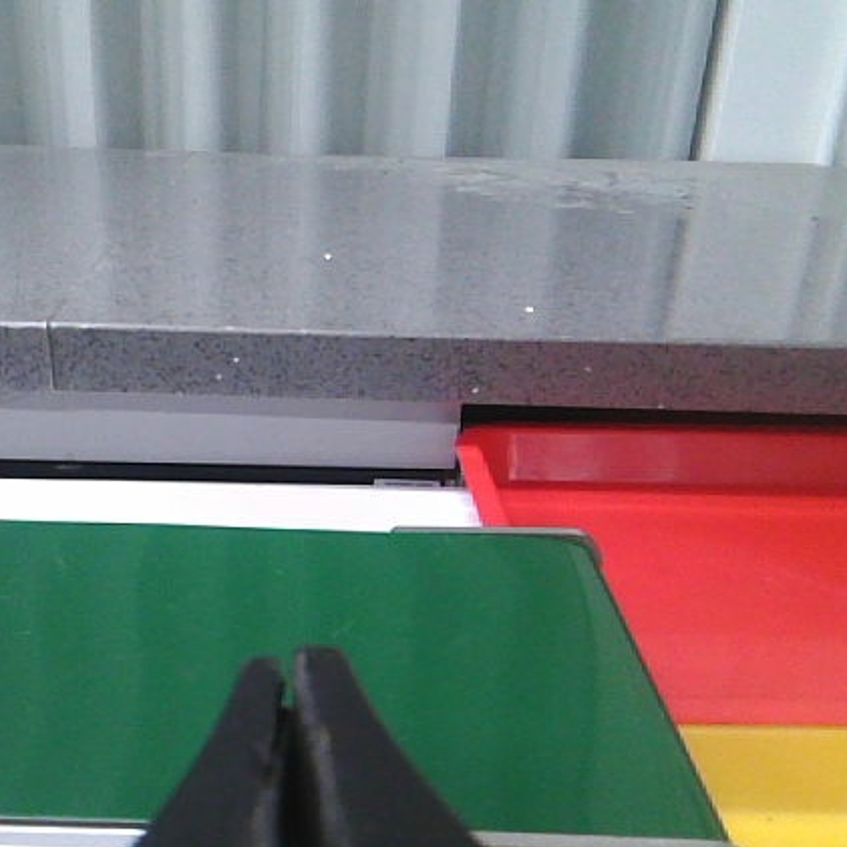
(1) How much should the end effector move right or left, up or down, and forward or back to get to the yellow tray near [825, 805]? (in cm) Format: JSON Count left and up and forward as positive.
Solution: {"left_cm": -18.2, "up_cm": -15.6, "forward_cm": 17.3}
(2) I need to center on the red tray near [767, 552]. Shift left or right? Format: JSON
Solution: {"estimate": "right"}
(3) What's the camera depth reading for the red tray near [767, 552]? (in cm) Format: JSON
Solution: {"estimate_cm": 49.1}
